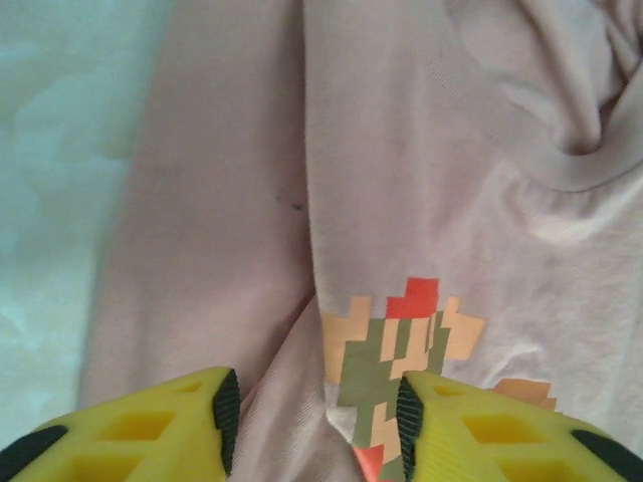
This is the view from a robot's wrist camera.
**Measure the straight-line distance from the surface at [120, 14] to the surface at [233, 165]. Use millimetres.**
58 millimetres.

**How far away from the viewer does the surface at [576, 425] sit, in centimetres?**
6.6 centimetres.

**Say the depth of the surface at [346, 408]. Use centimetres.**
14.7 centimetres.

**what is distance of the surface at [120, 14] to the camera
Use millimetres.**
123 millimetres.

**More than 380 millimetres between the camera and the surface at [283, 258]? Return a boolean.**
False

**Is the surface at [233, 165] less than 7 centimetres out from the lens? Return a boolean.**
False

